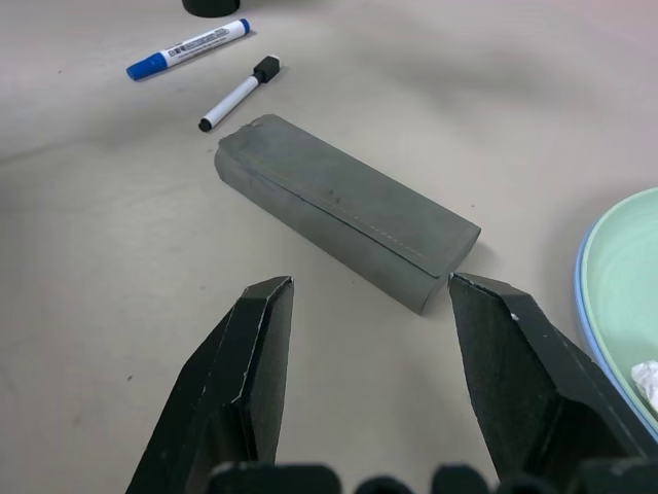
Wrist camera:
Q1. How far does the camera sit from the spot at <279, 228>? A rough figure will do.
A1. about 0.23 m

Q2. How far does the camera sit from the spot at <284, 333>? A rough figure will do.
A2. about 0.09 m

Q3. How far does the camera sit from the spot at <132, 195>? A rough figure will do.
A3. about 0.23 m

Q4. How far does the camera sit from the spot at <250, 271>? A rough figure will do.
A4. about 0.21 m

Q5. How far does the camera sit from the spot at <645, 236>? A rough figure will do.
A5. about 0.22 m

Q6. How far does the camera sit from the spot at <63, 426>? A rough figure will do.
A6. about 0.16 m

